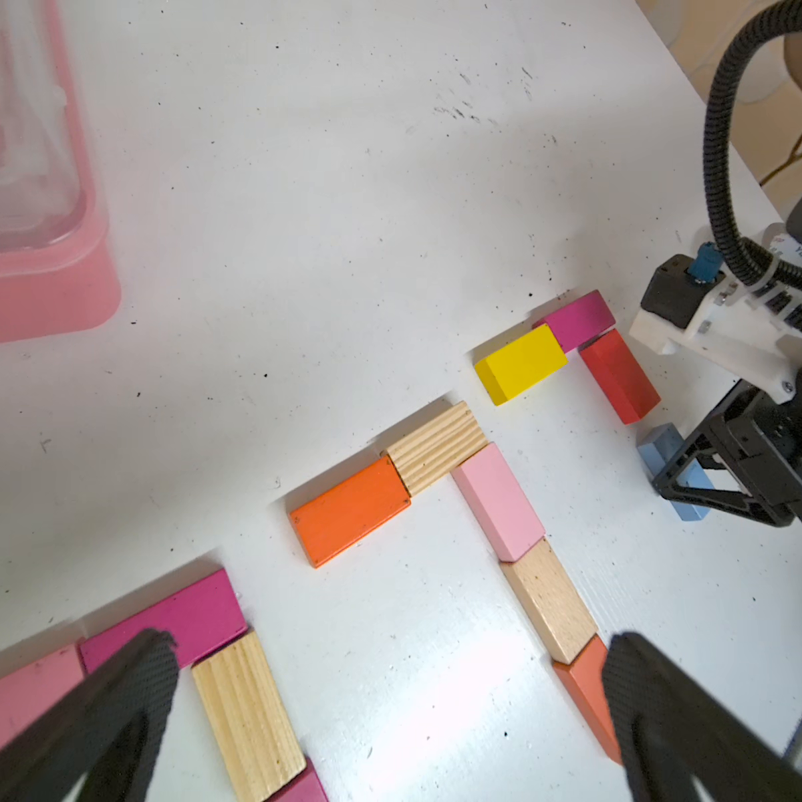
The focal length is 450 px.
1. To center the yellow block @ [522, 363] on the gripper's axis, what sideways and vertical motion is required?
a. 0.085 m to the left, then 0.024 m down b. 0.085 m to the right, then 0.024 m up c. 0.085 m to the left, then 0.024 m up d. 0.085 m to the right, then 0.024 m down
d. 0.085 m to the right, then 0.024 m down
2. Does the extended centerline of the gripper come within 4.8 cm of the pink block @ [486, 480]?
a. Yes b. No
b. No
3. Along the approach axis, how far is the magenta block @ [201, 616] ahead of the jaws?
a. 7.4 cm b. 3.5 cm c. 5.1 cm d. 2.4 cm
a. 7.4 cm
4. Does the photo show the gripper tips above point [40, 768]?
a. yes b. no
a. yes
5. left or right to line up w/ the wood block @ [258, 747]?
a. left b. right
a. left
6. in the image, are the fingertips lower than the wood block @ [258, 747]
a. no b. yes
a. no
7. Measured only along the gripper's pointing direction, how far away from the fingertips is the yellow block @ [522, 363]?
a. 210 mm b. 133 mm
a. 210 mm
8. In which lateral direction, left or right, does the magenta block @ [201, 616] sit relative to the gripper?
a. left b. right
a. left
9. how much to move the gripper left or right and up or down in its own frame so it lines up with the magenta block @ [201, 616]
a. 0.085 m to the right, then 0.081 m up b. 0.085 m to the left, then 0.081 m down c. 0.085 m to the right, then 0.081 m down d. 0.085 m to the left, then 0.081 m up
b. 0.085 m to the left, then 0.081 m down
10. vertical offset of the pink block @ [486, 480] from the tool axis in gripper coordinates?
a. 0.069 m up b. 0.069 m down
b. 0.069 m down
